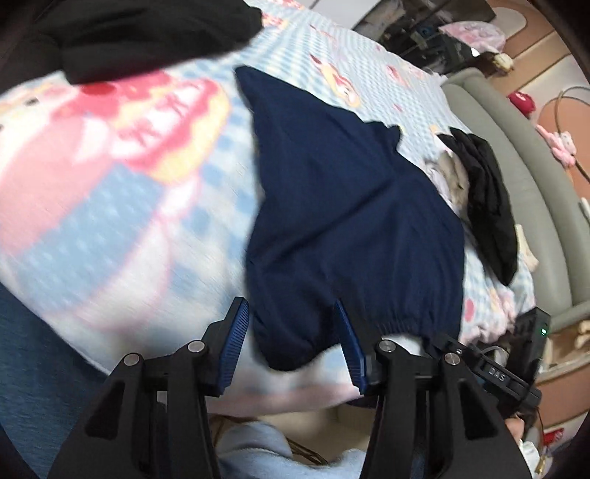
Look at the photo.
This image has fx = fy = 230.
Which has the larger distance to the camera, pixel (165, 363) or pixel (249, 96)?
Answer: pixel (249, 96)
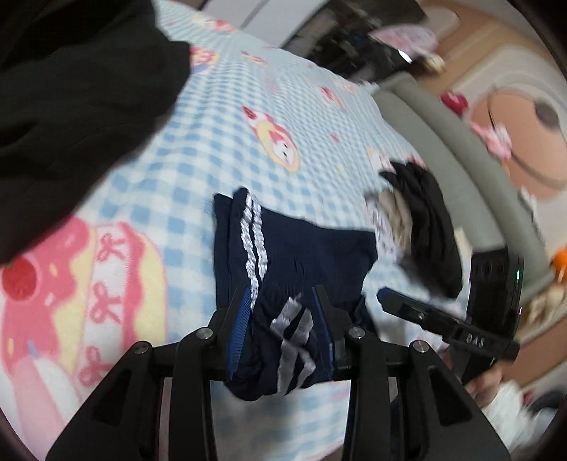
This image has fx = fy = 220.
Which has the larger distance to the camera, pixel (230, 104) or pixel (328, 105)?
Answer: pixel (328, 105)
